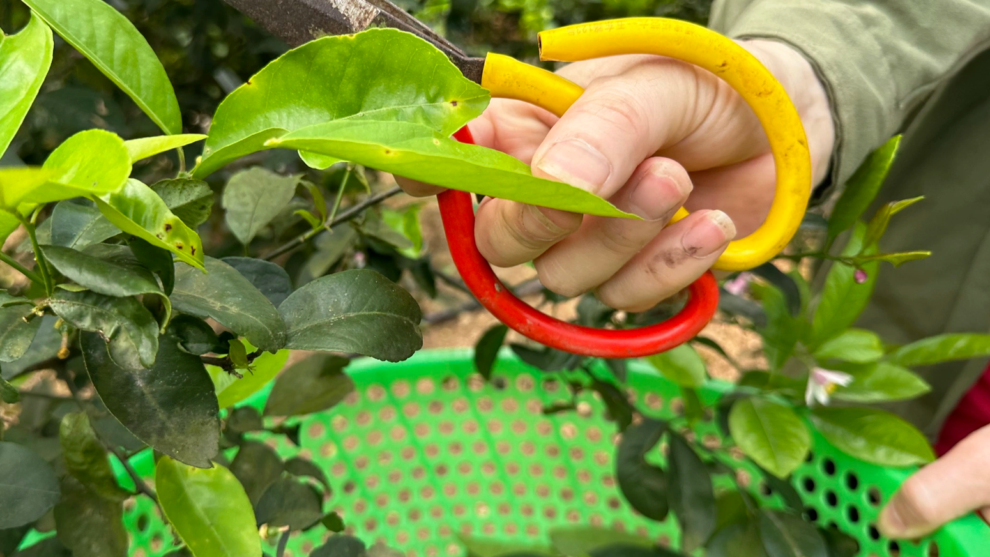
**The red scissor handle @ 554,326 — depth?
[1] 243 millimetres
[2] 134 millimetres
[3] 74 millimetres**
1

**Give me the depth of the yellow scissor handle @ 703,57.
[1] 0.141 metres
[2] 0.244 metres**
2

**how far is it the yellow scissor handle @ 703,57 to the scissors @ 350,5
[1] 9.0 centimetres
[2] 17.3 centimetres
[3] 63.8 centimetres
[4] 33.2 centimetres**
1

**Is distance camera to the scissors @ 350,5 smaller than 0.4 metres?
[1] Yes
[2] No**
1

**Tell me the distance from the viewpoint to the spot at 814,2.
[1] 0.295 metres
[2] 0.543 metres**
1

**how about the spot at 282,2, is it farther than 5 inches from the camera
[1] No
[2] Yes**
2

